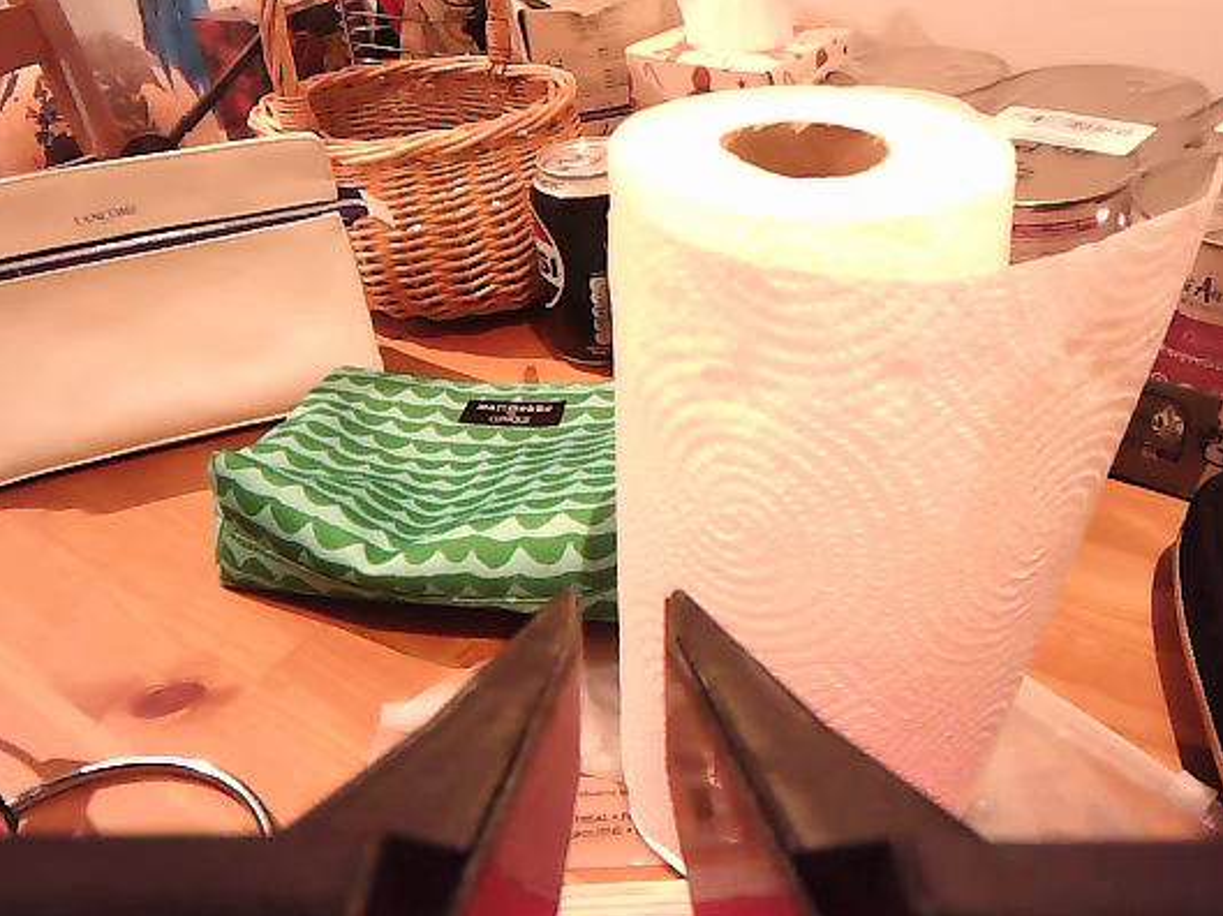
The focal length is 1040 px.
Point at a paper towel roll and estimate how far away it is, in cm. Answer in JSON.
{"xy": [870, 417], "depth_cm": 20.5}
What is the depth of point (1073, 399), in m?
0.207
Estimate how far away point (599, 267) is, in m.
0.543
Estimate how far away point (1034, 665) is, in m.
0.382
